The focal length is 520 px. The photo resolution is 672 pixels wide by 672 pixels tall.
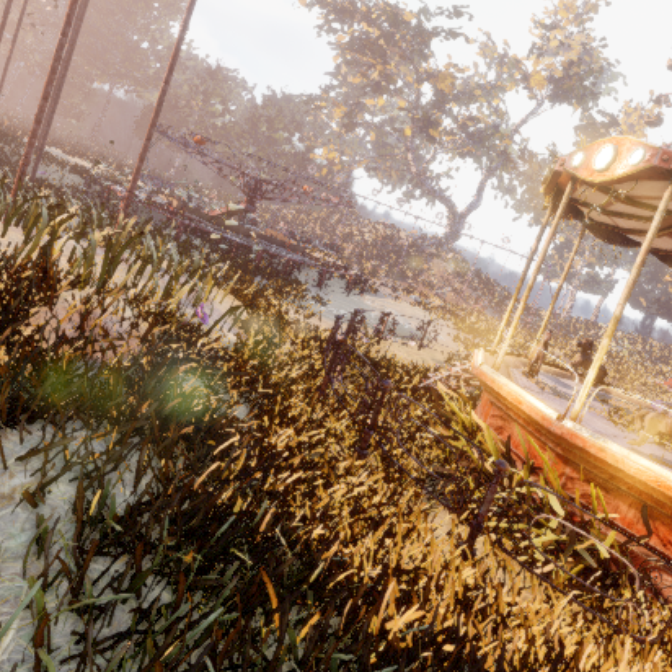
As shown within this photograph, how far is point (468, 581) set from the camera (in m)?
5.18

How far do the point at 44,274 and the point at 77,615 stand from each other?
15.9 ft

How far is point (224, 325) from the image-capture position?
10.7m

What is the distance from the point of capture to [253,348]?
369 inches

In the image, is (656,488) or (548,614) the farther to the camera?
(656,488)

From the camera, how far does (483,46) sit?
46.9 m

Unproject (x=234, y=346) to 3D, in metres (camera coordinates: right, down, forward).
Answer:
(-1.71, 0.13, 9.08)

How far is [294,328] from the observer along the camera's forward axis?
13.0 m

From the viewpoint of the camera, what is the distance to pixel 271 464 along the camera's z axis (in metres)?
5.04

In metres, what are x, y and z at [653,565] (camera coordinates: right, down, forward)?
(3.63, 2.58, 6.00)

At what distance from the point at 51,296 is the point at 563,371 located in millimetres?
10857

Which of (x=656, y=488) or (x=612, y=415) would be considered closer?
(x=656, y=488)

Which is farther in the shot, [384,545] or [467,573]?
[384,545]

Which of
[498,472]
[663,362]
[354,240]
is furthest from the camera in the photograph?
[663,362]

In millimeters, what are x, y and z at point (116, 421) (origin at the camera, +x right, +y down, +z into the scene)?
(-1793, 679, 4510)

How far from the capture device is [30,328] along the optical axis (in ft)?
17.9

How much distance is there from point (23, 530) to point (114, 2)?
8198 cm

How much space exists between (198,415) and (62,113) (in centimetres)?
8484

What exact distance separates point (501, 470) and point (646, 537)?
1.74 metres

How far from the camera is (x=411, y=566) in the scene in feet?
18.6

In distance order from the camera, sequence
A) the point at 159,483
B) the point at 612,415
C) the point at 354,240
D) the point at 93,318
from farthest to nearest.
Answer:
the point at 354,240
the point at 612,415
the point at 93,318
the point at 159,483

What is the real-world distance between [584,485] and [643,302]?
72.8 meters

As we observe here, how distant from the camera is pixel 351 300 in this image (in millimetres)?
22180
